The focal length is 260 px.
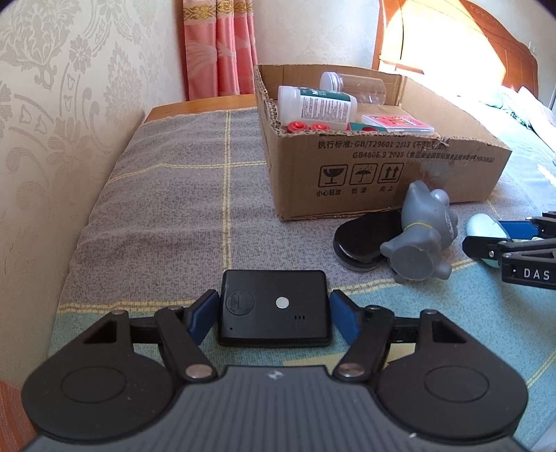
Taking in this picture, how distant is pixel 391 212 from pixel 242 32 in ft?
3.03

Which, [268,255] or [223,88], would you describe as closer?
[268,255]

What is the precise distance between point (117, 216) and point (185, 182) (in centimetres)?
7.2

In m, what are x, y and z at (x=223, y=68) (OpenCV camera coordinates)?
(-0.164, -0.531, 0.702)

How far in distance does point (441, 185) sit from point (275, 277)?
0.17 meters

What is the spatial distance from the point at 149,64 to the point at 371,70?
40.9 cm

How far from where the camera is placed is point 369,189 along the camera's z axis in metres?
0.19

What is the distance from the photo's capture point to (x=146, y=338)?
8.4 centimetres

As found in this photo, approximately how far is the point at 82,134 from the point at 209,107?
0.22 meters

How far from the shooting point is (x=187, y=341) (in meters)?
0.07

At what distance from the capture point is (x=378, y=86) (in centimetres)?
31.9

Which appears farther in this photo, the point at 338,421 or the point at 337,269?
the point at 337,269

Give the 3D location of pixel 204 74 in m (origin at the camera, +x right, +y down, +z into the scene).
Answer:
(-0.225, -0.505, 0.693)

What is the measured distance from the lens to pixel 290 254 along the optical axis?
188mm

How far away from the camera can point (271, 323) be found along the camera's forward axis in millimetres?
134

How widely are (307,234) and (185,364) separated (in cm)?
15.0

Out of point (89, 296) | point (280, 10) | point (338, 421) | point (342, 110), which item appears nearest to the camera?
point (338, 421)

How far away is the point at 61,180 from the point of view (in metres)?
0.17

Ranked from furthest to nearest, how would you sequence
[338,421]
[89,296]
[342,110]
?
[342,110]
[89,296]
[338,421]

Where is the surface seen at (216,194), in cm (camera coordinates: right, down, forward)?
(-5.2, -3.5, 22.6)

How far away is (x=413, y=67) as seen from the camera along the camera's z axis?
1031 millimetres

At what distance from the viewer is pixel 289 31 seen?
1.04 metres

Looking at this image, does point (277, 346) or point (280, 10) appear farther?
point (280, 10)
